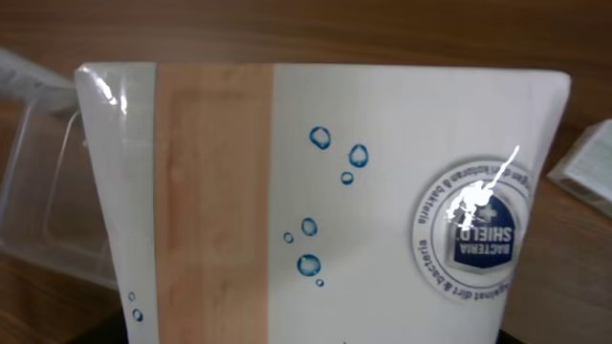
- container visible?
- yes
